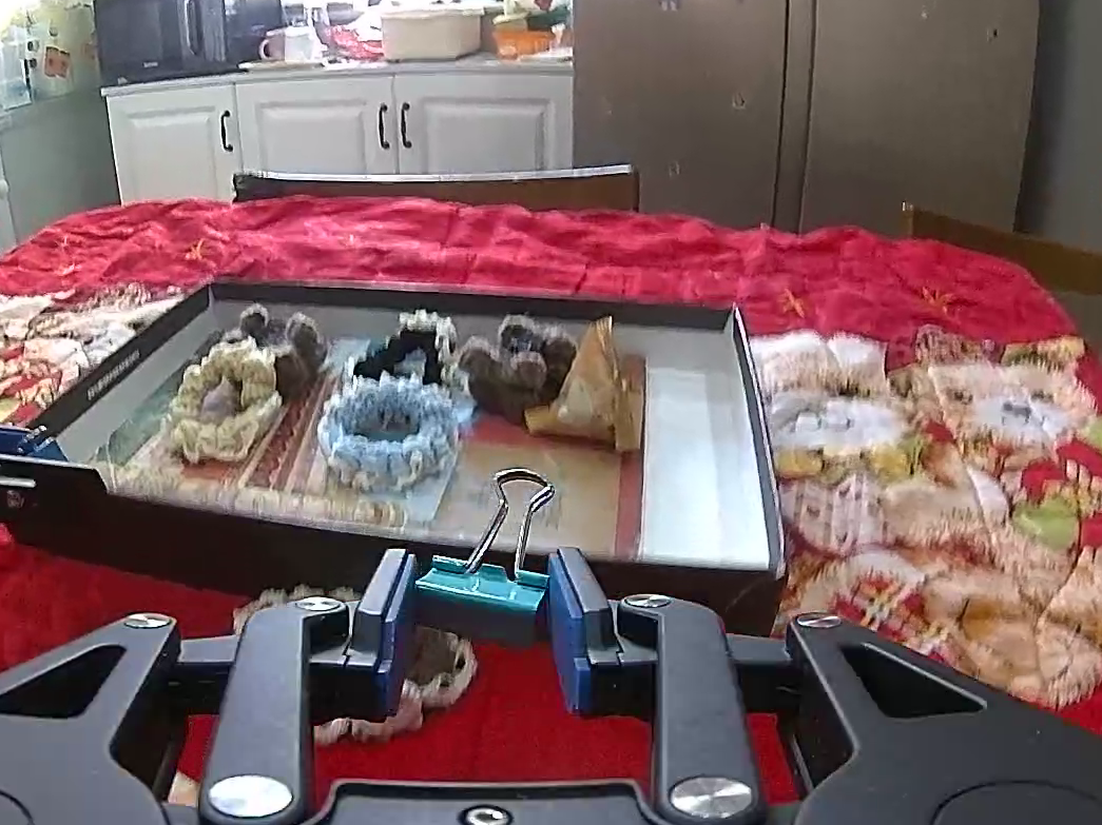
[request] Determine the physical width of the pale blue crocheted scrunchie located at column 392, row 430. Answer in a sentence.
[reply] That'd be about 0.063m.
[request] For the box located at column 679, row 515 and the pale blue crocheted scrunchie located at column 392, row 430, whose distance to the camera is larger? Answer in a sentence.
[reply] The pale blue crocheted scrunchie is farther.
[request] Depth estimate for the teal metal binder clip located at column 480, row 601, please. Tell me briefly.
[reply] 0.134m.
